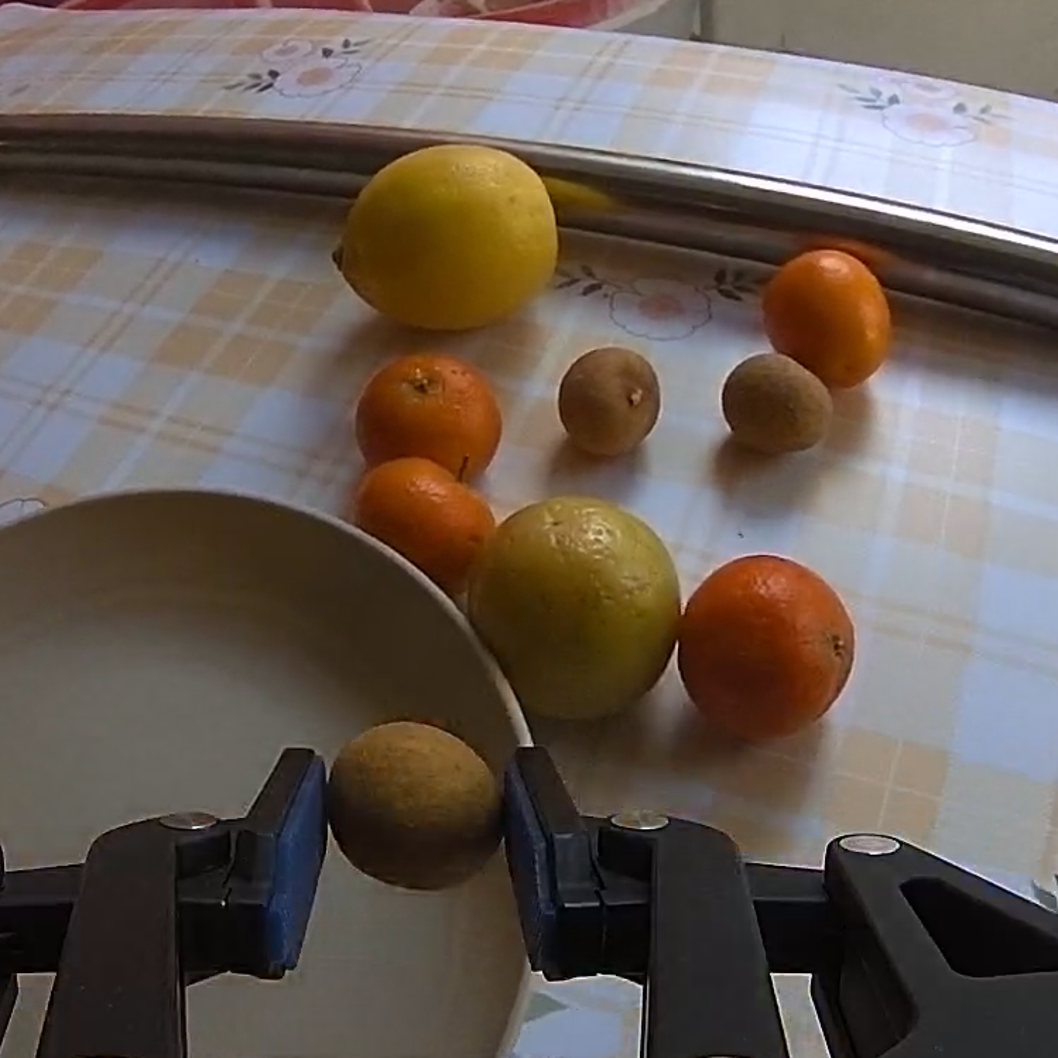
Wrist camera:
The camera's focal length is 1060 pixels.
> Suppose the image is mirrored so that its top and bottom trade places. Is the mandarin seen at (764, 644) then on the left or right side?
Right.
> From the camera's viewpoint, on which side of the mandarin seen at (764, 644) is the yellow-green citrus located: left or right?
Left.
